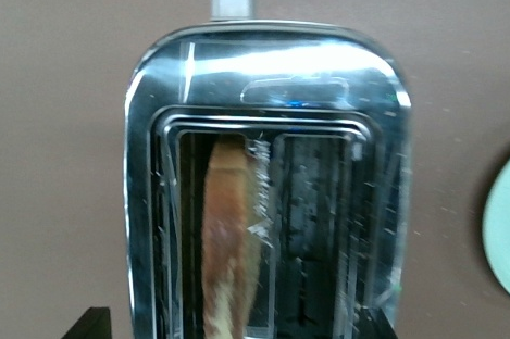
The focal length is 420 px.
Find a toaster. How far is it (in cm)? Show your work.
Position in the image: (271, 61)
Edge pixels: (124, 196), (406, 198)
Span in pixels = sqrt((406 - 124)^2 + (198 - 196)^2) = 282 px
Real span: about 15.0 cm
Depth = focal length * real span / span in pixels = 420 * 15.0 / 282 = 22.3 cm
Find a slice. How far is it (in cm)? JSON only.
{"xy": [227, 250], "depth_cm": 18.1}
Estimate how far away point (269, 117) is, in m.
0.209
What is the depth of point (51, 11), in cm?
39.1
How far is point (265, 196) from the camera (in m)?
0.222
